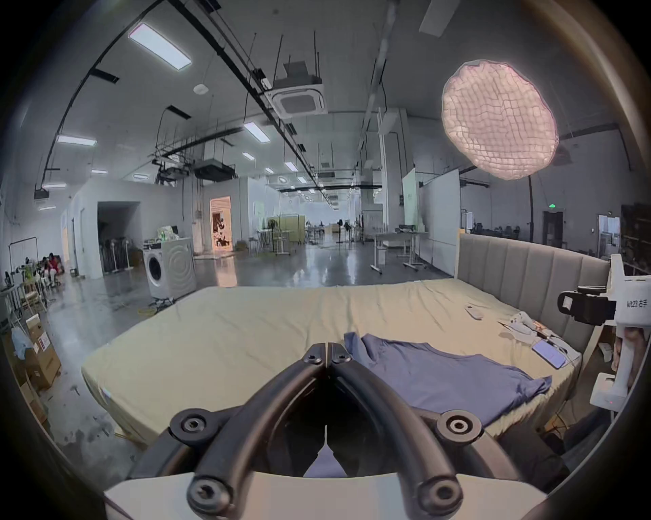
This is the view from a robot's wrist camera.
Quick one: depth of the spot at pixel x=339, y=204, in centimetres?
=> 754.6cm
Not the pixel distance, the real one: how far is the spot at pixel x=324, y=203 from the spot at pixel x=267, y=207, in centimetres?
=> 236.8cm
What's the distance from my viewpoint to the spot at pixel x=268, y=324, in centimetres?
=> 80.2cm
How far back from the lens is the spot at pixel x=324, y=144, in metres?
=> 7.299m
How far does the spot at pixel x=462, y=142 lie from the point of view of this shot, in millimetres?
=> 1008mm
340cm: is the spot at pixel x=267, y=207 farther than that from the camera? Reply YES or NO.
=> YES
